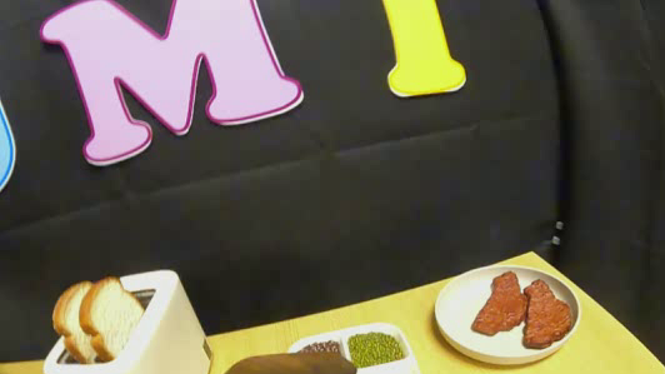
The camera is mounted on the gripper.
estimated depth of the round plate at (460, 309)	53.3 cm
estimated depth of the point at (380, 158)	68.1 cm
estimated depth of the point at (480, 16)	68.9 cm
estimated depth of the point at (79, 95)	49.6 cm
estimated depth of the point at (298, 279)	68.9 cm
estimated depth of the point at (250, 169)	61.2 cm
